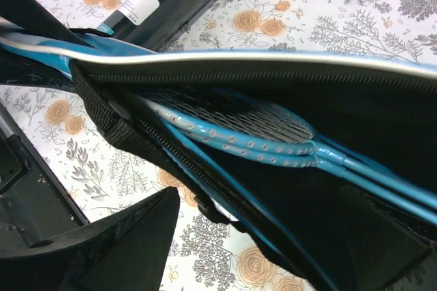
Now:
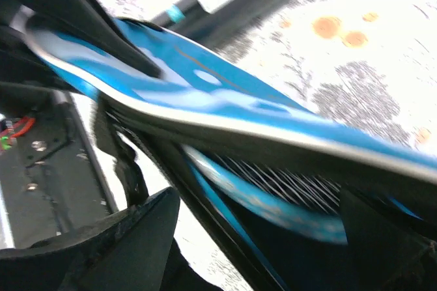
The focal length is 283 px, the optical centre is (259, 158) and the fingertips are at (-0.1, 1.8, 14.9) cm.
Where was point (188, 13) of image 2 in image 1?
[117, 29]
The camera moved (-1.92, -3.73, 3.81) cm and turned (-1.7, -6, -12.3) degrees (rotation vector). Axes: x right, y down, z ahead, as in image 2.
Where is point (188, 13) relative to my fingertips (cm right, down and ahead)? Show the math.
In image 1: (117, 29)
Lens distortion: small, but there's too little parallax to triangulate reliably
Depth by eye ≈ 32.4 cm
Right of the camera ≈ -8.3 cm
Down from the camera ≈ -16.7 cm
From the fingertips = (right, down, depth) - fingertips = (-8.3, -16.7, 32.4) - (-0.1, 1.8, 14.9) = (-8.2, -18.5, 17.5) cm
Between the fingers? no
